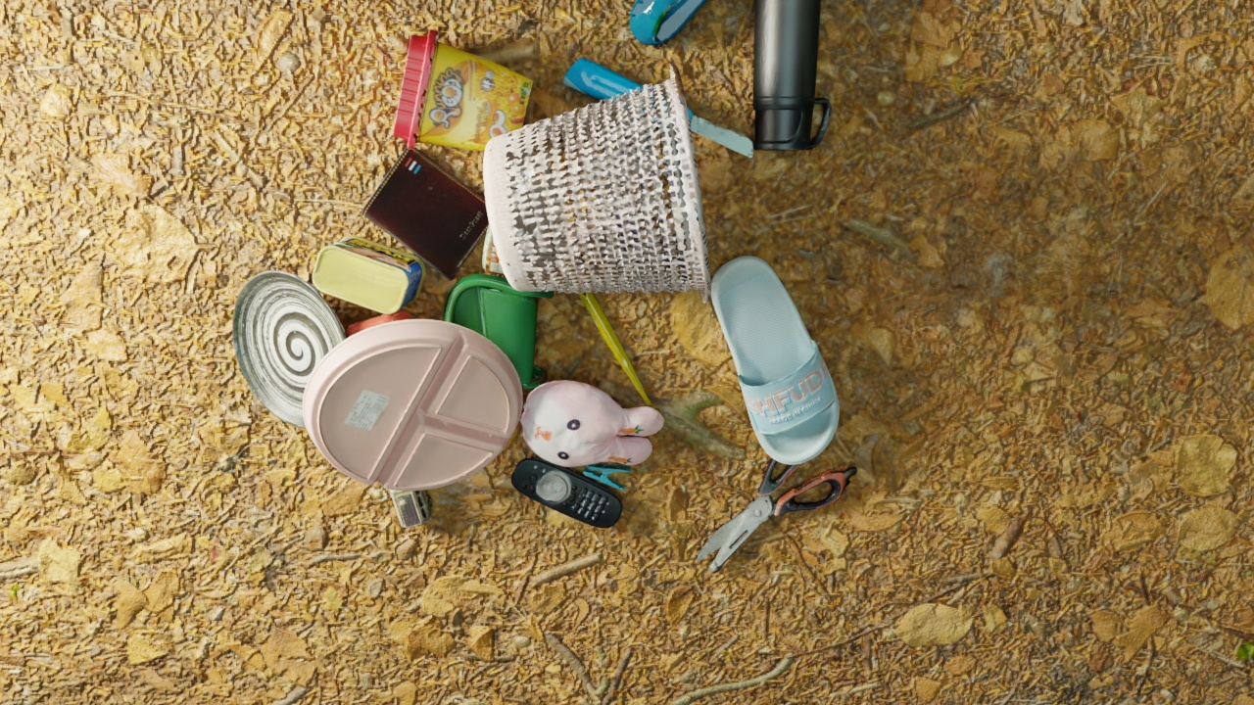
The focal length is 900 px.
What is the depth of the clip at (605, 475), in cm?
105.8
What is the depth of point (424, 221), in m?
0.972
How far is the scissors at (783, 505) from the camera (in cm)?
107.1
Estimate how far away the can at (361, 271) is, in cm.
96.2
